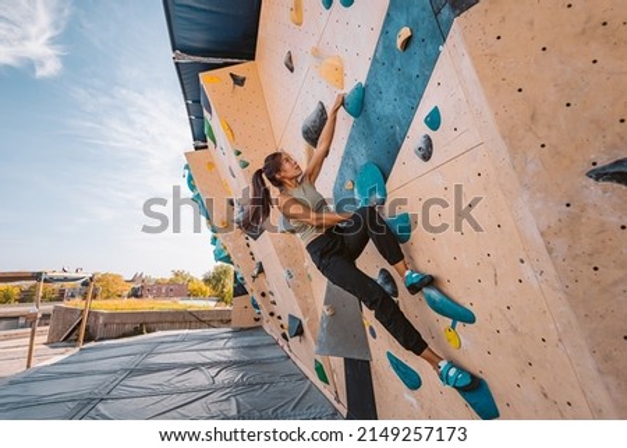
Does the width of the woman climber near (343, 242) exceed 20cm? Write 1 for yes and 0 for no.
1
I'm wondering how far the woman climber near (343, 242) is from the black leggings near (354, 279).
about 23.2cm
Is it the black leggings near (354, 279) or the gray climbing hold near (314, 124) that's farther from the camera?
the gray climbing hold
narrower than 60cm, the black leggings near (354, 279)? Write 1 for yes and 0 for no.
1
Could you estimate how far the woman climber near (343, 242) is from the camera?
about 210.7cm
